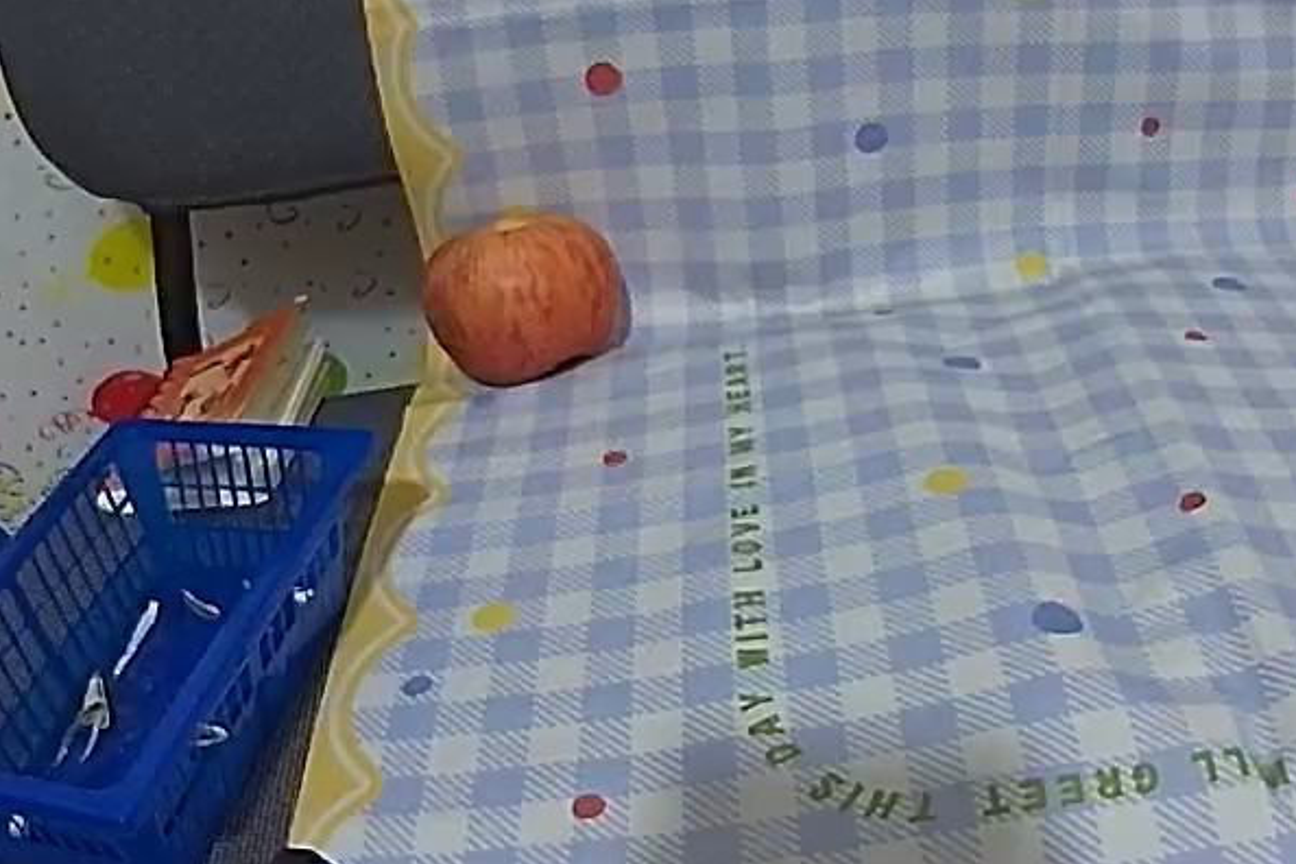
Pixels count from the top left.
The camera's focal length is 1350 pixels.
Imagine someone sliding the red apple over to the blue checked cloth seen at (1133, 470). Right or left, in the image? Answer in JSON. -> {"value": "right"}
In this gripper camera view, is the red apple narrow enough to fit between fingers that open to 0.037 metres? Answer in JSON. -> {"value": false}
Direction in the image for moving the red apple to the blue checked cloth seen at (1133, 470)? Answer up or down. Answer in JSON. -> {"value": "down"}
